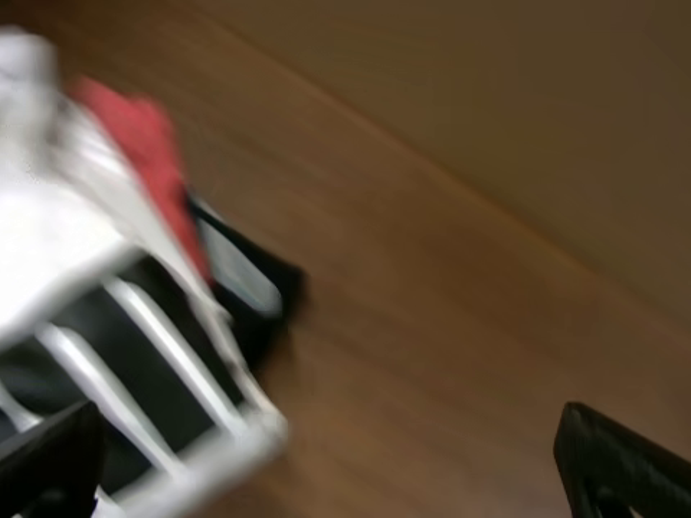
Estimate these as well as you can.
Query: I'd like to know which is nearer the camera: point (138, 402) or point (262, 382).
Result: Point (138, 402).
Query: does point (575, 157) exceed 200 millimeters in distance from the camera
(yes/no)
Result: Yes.
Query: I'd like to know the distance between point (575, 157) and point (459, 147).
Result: About 113 millimeters.
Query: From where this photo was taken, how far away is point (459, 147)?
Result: About 503 millimeters.
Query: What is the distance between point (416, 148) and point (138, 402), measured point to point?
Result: About 424 millimeters.
